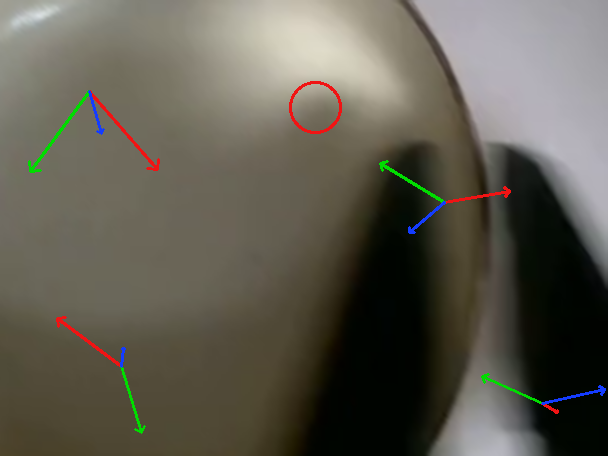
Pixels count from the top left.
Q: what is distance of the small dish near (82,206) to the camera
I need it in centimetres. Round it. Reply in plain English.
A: From the lens, the small dish near (82,206) is about 17 centimeters away.
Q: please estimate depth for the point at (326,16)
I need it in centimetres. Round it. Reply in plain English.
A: Relative to the camera, the point at (326,16) sits at a depth of 15 centimeters.
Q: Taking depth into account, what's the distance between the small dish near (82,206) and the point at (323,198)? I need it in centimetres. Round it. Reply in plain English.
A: In the real scene, the small dish near (82,206) and the point at (323,198) are separated by 5 centimeters, point to point.
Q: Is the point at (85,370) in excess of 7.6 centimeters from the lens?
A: Yes
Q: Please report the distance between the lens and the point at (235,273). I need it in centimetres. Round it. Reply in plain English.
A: The distance from the camera to the point at (235,273) is 16 centimeters.
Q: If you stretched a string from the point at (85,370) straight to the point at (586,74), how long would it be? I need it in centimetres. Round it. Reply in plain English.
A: The point at (586,74) lies at a distance from the point at (85,370) of about 13 centimeters.
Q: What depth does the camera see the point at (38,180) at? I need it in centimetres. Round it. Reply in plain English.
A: From the lens, the point at (38,180) is about 17 centimeters away.
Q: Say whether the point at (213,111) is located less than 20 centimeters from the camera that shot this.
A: Yes
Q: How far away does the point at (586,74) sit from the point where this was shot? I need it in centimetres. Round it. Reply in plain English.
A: In camera coordinates, the point at (586,74) has a depth of 16 centimeters.
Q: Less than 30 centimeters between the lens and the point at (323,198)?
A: Yes
